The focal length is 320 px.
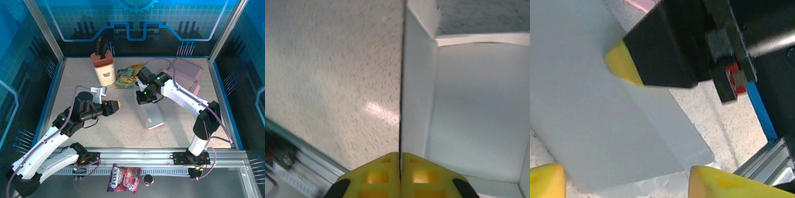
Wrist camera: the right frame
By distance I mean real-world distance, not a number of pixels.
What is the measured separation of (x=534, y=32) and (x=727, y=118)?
479 millimetres

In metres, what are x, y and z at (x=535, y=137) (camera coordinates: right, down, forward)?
(-0.141, 0.044, 0.347)

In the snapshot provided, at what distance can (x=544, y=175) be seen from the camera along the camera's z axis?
3.15 inches

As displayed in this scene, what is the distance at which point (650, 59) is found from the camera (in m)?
0.21

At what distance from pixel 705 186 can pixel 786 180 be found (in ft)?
2.43

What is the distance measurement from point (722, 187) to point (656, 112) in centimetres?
16.3

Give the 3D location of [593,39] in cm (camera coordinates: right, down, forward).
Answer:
(-5.0, -4.3, 22.4)

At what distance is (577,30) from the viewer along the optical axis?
22.5cm

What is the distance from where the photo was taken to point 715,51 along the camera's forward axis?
176 millimetres

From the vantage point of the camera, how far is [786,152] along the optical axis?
2.628 feet

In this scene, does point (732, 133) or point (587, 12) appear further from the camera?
point (732, 133)

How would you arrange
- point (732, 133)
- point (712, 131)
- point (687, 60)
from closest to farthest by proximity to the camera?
point (687, 60)
point (712, 131)
point (732, 133)

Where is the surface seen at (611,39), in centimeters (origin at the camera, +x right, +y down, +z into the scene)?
(-3.7, -4.4, 22.9)

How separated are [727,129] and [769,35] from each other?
0.47 metres

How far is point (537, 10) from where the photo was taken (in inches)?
9.09

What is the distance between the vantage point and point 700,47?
19.9cm

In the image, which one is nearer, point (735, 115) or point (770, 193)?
point (770, 193)

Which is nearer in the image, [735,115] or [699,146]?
[699,146]

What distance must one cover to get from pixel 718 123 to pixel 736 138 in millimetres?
58

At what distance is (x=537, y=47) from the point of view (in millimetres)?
256

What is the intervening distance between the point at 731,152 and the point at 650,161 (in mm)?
390

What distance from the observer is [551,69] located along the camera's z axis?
0.26m

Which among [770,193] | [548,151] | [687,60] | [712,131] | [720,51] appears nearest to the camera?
[770,193]
